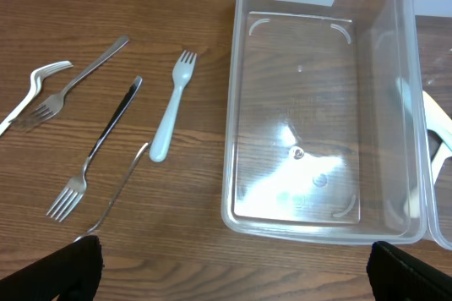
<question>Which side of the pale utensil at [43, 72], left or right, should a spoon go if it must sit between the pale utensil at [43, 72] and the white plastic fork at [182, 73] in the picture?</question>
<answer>Right</answer>
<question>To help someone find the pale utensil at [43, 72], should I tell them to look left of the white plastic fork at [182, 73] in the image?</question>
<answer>Yes</answer>
